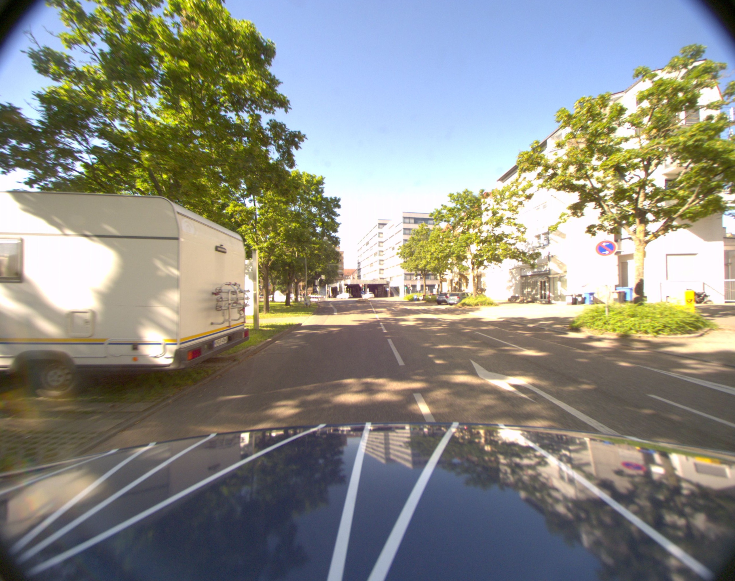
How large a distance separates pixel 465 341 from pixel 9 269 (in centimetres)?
969

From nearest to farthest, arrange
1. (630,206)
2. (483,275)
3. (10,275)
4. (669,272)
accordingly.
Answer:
(10,275)
(630,206)
(669,272)
(483,275)

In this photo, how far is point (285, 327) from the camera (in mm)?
11846

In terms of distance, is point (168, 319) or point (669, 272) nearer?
point (168, 319)

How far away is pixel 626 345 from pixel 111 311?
1227cm

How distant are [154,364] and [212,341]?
108 centimetres

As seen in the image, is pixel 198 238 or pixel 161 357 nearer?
pixel 161 357

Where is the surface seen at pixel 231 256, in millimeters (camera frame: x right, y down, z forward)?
(-2806, -760, 5260)

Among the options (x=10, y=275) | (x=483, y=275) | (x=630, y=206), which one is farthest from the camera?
(x=483, y=275)

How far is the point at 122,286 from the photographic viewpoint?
3.58 metres

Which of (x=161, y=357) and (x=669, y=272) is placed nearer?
(x=161, y=357)

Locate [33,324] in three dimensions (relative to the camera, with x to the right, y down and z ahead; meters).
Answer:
(-4.59, 0.42, 3.53)

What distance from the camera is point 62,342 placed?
11.6 feet

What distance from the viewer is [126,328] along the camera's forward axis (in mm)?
3596

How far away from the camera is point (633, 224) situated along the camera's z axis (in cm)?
1068

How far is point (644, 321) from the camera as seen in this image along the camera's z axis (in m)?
8.57

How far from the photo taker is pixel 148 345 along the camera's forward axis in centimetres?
361

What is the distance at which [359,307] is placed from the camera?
2681 centimetres

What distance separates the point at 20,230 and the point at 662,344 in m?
14.4

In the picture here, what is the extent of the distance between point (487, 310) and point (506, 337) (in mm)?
12465

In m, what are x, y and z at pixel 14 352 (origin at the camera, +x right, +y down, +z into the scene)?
(-4.82, 0.81, 3.51)

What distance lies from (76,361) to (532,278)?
31903 mm

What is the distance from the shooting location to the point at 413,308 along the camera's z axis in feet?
83.2
